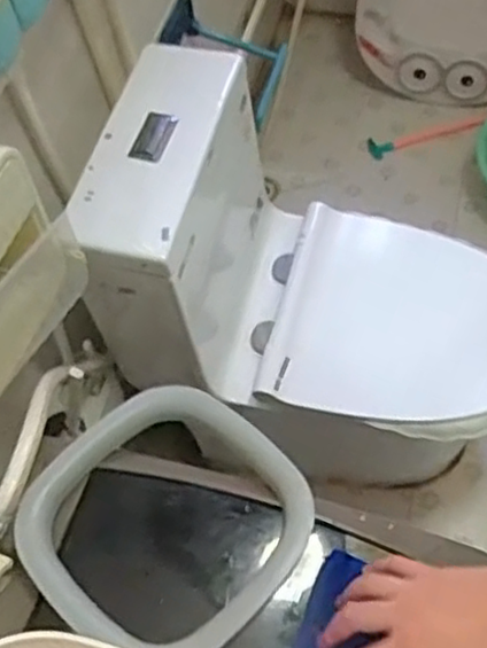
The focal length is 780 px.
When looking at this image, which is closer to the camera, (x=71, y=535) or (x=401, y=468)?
(x=71, y=535)

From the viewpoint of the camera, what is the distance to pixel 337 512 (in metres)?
0.71

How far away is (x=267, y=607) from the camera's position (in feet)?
2.17

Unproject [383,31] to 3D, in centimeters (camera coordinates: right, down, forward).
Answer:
(35.7, -75.0, 194.6)

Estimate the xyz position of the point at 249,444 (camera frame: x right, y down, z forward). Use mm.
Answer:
(6, 113, 735)

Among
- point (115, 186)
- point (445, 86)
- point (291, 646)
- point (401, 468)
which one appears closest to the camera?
point (291, 646)

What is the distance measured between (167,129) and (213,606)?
638 mm

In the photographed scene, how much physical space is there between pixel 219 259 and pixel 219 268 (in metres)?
0.02

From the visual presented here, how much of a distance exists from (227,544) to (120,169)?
530mm

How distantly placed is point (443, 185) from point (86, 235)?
1161 mm

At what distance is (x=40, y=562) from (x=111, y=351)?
1.899ft

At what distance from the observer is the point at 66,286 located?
0.91 m

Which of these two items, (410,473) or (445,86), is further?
(445,86)

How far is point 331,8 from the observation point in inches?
85.42

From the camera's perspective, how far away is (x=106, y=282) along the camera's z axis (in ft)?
3.35

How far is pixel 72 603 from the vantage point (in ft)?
2.14

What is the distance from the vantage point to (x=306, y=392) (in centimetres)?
121.0

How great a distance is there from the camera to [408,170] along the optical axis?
6.335 feet

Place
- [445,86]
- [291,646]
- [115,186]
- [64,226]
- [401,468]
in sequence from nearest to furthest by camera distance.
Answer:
[291,646] < [64,226] < [115,186] < [401,468] < [445,86]

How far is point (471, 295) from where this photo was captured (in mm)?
1247

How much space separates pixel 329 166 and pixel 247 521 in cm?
140.0

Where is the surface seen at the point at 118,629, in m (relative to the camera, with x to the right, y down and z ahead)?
(-0.101, 0.250, 0.651)
